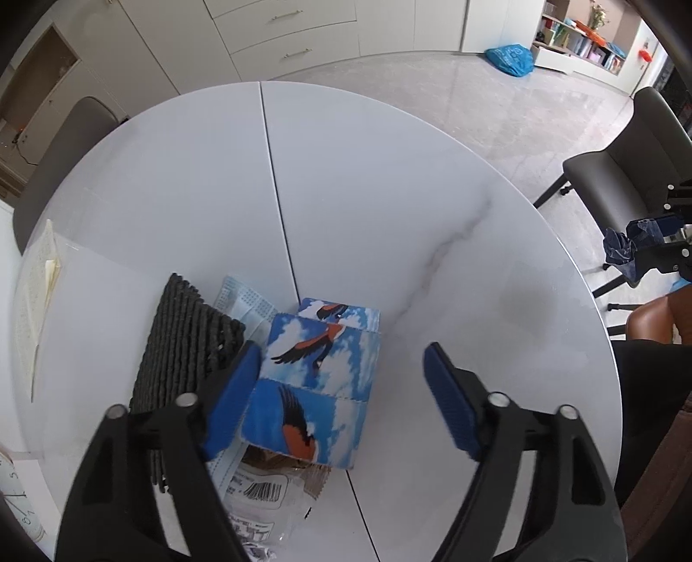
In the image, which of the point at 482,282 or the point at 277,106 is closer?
the point at 482,282

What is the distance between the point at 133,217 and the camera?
220 mm

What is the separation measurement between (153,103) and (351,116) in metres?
1.824

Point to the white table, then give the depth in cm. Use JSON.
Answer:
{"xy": [389, 216], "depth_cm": 18.3}

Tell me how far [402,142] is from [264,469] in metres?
0.257

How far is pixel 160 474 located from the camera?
4.00 inches

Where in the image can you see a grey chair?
(627, 173)

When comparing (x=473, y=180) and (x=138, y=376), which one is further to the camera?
(x=473, y=180)

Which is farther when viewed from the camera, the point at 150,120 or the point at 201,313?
the point at 150,120

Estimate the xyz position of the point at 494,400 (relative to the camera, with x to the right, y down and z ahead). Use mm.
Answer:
(48, 38, 68)

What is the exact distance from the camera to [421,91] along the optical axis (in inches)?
47.60

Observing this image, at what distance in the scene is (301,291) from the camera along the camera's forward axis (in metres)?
0.176

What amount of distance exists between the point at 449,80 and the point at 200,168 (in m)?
1.745

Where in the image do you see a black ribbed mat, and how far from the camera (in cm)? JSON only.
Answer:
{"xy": [182, 346], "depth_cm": 13.2}

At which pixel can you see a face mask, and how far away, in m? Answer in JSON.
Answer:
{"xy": [247, 298], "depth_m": 0.171}

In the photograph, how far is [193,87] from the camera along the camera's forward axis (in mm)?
1156

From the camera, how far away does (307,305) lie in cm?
16.5

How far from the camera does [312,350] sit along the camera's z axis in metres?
0.111

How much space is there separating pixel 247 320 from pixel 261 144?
0.536 feet

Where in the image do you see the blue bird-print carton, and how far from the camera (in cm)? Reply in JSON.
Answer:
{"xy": [316, 381], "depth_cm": 10.6}

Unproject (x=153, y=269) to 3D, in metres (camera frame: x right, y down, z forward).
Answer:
(-0.169, -0.011, 0.197)

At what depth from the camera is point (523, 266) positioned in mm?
162
